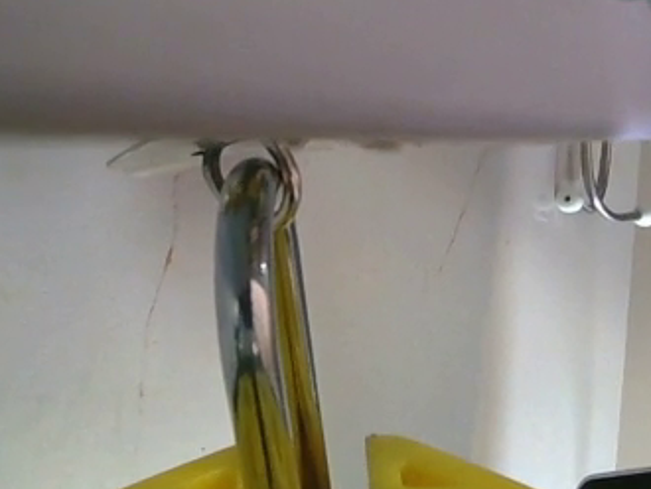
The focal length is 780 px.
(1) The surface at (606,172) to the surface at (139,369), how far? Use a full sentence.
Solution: The surface at (139,369) lies at a distance from the surface at (606,172) of about 12.8 in.
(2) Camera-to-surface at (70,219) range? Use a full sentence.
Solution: The z-distance from the camera to the surface at (70,219) is 4.7 in.
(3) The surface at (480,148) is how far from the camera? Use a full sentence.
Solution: The distance from the camera to the surface at (480,148) is 10.6 in.
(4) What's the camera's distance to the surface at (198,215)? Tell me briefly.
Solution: The surface at (198,215) is at a depth of 5.7 in.
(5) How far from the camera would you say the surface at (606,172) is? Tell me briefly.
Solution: The scene depth at the surface at (606,172) is 15.7 in.
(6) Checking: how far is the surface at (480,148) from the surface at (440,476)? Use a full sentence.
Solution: From the surface at (480,148) to the surface at (440,476) it is 8.0 in.
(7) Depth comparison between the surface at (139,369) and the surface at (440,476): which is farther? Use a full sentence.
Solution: Seen from the camera, of the surface at (139,369) and the surface at (440,476) the further one is the surface at (139,369).
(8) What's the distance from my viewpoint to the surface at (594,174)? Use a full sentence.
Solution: The image puts the surface at (594,174) at a depth of 15.4 in.
